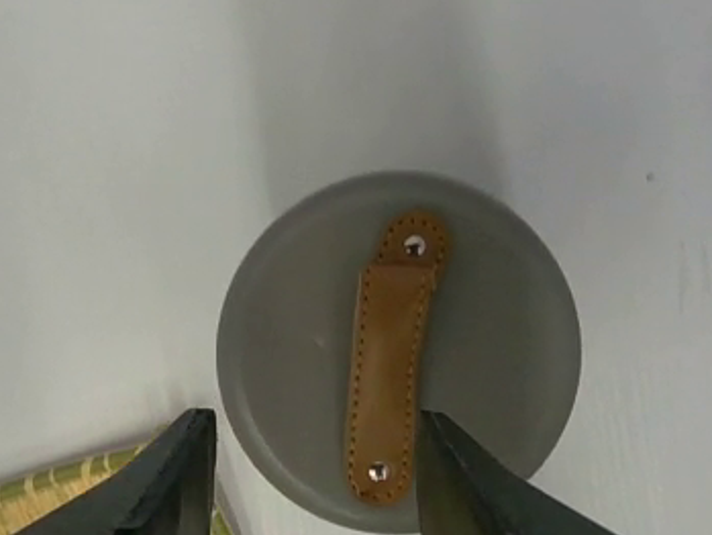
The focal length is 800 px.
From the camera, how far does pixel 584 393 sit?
38.4 centimetres

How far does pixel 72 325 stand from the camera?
39.9 cm

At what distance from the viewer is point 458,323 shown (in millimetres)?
214

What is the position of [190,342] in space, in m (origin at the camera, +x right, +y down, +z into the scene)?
(-0.083, 0.037, 0.395)

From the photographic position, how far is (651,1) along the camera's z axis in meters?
0.382

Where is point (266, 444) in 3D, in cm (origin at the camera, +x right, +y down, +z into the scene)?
(-2.5, 4.8, 21.5)

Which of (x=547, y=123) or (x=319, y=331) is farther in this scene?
(x=547, y=123)

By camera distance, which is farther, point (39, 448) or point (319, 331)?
point (39, 448)

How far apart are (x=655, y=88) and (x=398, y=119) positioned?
0.120 meters

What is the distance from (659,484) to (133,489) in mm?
341

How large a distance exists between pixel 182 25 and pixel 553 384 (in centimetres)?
27.2

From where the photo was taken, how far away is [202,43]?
39.5 cm

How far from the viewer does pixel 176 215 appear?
39.5 cm

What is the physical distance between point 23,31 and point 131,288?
140 mm

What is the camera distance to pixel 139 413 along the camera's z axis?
0.397 m

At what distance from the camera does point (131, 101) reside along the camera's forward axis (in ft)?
1.301

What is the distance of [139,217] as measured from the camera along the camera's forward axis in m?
0.396

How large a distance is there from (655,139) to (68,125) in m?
0.284

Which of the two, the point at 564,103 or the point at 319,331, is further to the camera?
the point at 564,103

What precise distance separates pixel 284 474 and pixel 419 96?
0.227 metres

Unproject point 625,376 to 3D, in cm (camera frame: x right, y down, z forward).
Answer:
(12.8, 5.2, 38.3)
